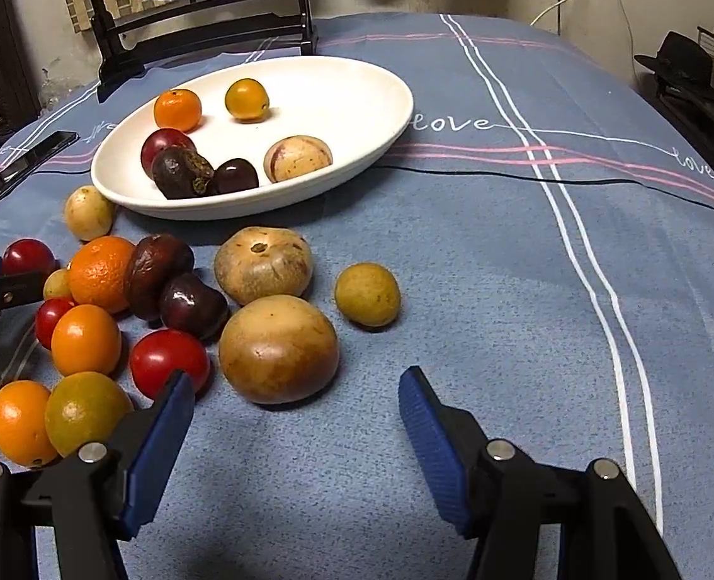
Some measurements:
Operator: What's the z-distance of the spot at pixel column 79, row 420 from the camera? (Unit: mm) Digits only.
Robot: 106
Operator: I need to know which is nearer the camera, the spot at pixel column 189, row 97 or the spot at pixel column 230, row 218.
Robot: spot at pixel column 230, row 218
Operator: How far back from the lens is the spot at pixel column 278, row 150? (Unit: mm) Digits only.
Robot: 208
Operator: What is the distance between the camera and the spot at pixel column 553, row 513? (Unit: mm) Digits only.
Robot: 67
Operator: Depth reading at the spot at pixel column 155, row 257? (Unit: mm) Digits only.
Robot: 157
